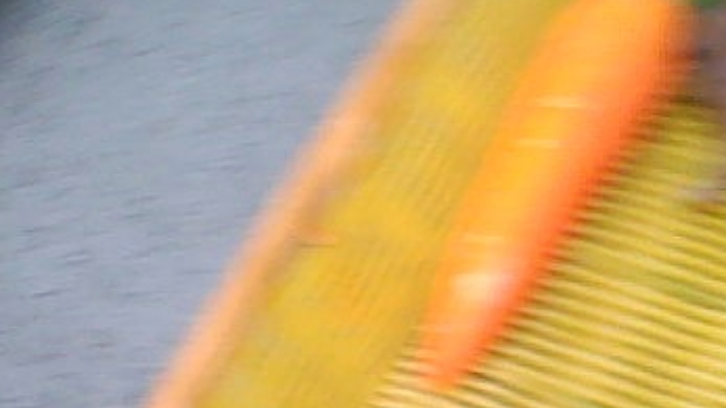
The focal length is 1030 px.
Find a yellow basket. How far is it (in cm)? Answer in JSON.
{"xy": [256, 293], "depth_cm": 27.9}
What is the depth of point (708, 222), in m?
0.34
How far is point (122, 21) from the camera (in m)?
0.41
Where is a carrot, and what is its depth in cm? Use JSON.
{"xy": [547, 187], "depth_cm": 31.7}
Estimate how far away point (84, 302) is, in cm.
35.1
